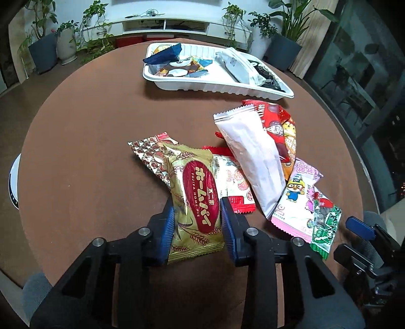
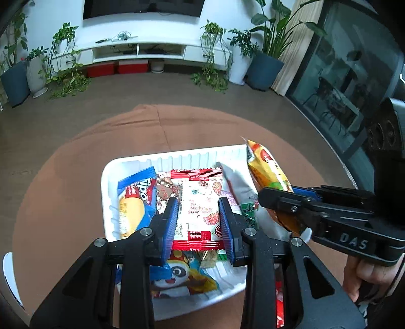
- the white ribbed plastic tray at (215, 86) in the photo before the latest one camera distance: 0.232 m
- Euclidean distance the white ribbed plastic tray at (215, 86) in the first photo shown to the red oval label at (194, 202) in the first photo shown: 0.198 m
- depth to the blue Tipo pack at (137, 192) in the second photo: 0.191 m
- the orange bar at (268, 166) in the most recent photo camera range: 0.150 m
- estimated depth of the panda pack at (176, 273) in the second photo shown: 0.137 m
